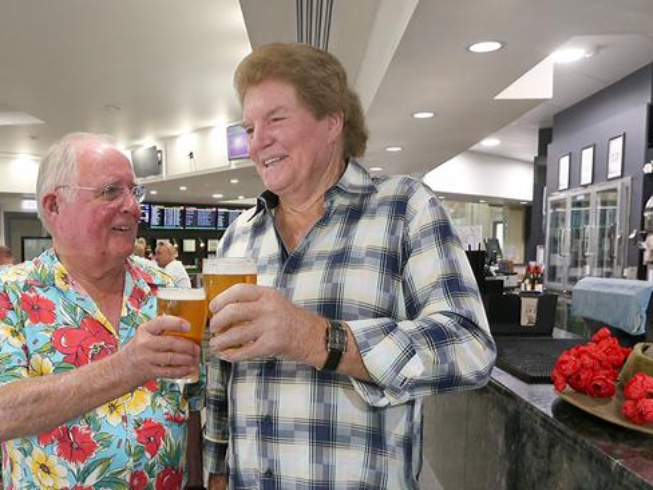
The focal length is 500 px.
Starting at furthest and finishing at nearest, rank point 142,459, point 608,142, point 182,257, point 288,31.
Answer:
1. point 182,257
2. point 608,142
3. point 288,31
4. point 142,459

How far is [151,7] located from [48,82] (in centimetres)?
242

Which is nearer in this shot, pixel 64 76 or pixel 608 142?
pixel 64 76

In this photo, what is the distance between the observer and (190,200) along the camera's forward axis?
11.9 meters

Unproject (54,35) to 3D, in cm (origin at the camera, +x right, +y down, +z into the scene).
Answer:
(-227, -175, 429)

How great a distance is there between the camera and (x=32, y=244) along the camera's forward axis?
1134 cm

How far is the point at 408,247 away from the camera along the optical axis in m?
1.09

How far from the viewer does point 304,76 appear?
1.12 m

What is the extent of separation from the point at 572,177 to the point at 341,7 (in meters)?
5.41

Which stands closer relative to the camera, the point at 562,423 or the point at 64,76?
the point at 562,423

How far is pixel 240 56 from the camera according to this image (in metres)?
4.87

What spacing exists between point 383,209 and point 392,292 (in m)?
0.19

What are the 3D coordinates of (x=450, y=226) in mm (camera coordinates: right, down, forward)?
(267, -39, 1075)

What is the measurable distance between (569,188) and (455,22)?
19.3 ft

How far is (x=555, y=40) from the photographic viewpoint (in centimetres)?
300

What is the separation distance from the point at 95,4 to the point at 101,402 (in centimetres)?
359

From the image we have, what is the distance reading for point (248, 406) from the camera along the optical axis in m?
1.16

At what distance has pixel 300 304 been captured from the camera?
1.12m

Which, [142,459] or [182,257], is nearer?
[142,459]

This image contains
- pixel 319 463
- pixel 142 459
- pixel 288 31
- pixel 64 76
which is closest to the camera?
pixel 319 463

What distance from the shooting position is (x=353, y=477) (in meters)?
1.07

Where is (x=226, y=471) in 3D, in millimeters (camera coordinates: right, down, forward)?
(-273, 623, 1394)

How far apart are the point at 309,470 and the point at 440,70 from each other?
317 centimetres
